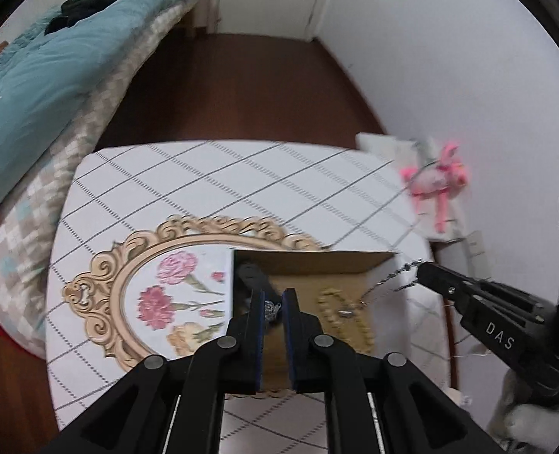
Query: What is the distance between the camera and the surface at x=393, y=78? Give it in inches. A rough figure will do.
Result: 35 in
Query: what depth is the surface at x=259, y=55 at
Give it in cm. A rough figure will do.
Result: 137 cm
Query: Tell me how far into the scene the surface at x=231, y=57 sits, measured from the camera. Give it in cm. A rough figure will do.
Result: 129 cm
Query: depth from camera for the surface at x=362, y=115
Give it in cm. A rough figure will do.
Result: 120 cm
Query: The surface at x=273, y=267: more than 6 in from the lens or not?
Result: Yes
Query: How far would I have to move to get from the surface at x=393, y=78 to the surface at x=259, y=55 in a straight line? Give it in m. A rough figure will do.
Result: 0.98 m
